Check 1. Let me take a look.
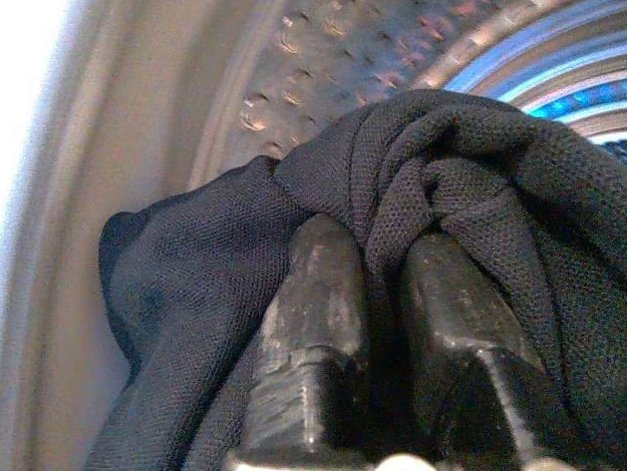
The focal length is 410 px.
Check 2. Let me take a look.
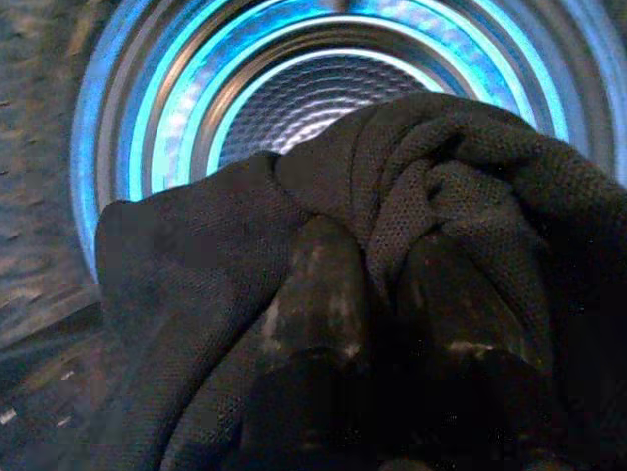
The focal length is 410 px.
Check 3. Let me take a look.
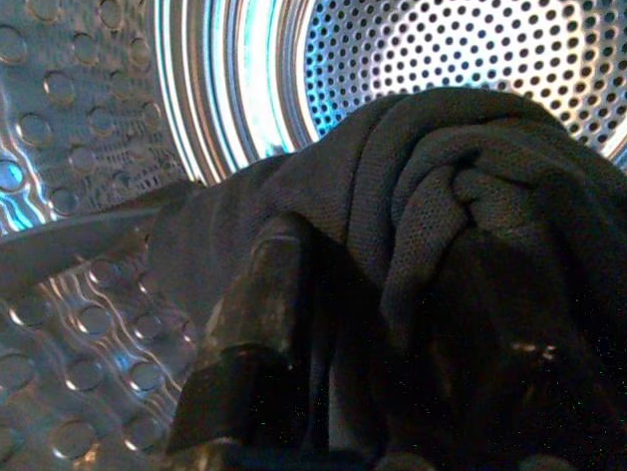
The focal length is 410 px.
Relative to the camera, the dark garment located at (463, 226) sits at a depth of 0.07 metres.
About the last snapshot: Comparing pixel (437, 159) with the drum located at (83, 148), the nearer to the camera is pixel (437, 159).
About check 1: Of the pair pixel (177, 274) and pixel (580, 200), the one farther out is pixel (177, 274).
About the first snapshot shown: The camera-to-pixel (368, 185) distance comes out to 0.08 metres.
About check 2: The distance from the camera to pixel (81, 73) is 0.42 metres.
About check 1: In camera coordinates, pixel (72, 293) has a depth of 0.13 metres.
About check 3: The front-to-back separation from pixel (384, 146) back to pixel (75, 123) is 0.25 metres.
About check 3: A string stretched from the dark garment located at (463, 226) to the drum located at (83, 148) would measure 0.35 metres.
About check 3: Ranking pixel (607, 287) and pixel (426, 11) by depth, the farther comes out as pixel (426, 11).
